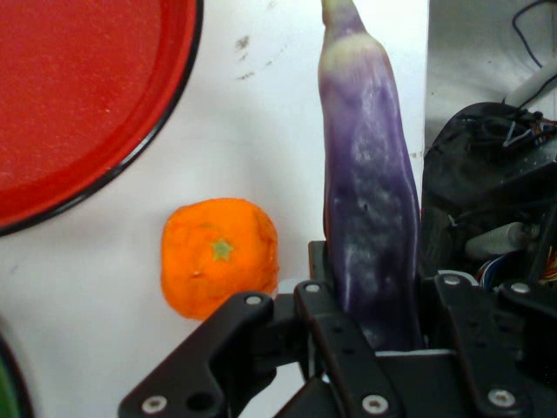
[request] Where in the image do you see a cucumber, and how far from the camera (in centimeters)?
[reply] can't see any cucumber
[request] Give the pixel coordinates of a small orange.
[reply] 218,256
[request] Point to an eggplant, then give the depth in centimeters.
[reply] 369,191, 16.6 centimeters
